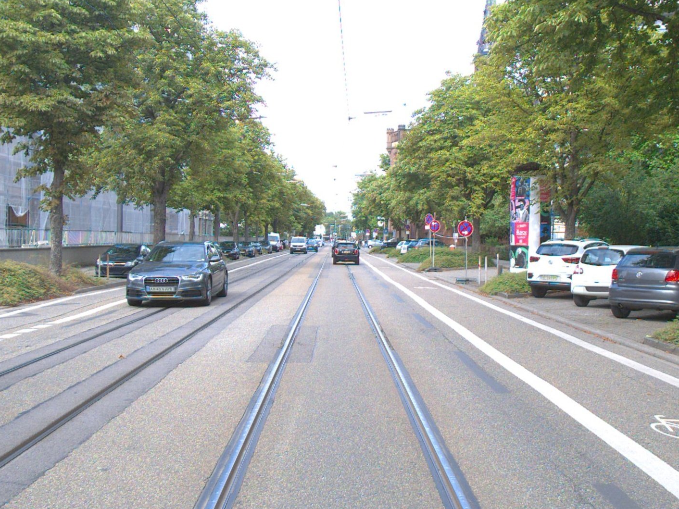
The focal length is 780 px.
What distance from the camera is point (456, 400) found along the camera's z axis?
7.49 m

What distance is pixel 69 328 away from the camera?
13724mm

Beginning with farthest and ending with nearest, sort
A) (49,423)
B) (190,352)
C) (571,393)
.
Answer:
(190,352), (571,393), (49,423)

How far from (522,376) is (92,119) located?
60.7ft

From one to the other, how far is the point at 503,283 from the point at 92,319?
12898 mm

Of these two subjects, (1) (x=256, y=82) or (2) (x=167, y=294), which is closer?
(2) (x=167, y=294)

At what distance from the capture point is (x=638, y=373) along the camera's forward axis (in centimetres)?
942

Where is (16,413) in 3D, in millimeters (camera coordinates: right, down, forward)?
(-2843, 1331, 6855)

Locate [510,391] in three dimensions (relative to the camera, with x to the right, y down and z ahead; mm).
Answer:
(1786, 1356, 8110)

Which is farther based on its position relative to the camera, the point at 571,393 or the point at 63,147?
the point at 63,147

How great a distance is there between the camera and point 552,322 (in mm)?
15747

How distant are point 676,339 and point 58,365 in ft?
28.4

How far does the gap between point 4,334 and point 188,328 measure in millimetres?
2980

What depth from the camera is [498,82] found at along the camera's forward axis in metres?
28.2

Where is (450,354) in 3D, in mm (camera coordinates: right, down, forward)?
(1521, 1304, 10630)

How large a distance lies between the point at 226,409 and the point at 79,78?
1856 centimetres

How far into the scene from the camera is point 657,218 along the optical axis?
29660 mm

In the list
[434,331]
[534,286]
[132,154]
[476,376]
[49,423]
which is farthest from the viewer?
[132,154]

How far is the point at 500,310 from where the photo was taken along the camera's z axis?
1821cm

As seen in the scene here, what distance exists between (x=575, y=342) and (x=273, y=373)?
5.78 metres

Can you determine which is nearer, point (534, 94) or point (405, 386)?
point (405, 386)

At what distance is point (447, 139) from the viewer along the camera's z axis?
152 ft

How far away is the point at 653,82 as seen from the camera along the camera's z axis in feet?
56.5
